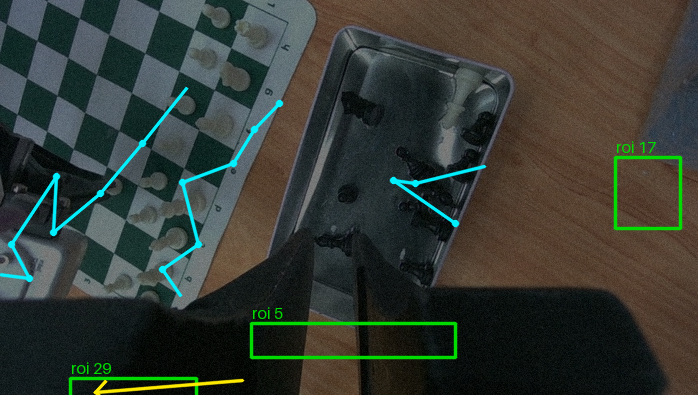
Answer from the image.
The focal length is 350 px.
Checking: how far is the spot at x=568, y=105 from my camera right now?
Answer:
The spot at x=568, y=105 lies at roughly 9.6 inches from the camera.
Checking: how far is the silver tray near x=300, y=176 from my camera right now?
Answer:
The camera sees the silver tray near x=300, y=176 at a depth of 10.1 inches.
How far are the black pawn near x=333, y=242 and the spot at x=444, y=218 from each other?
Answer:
The straight-line distance between the black pawn near x=333, y=242 and the spot at x=444, y=218 is 3.4 inches.
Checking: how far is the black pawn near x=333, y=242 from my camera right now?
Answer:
The photo places the black pawn near x=333, y=242 at a depth of 11.1 inches.
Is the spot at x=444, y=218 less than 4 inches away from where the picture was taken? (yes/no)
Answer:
No.
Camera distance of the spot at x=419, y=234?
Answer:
The spot at x=419, y=234 lies at roughly 10.8 inches from the camera.
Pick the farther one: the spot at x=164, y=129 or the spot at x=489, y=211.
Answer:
For the spot at x=164, y=129 versus the spot at x=489, y=211, the deeper object is the spot at x=164, y=129.
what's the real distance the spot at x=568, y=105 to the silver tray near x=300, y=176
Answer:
The segment joining the spot at x=568, y=105 and the silver tray near x=300, y=176 has a length of 7.7 inches.
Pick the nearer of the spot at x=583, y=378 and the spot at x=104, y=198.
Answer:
Comparing how far the spot at x=583, y=378 and the spot at x=104, y=198 are from the camera, the nearer is the spot at x=583, y=378.
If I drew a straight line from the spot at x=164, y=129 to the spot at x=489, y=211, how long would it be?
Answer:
The distance of the spot at x=164, y=129 from the spot at x=489, y=211 is about 11.1 inches.
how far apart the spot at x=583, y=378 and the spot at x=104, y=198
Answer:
The spot at x=104, y=198 lies at a distance from the spot at x=583, y=378 of about 13.9 inches.
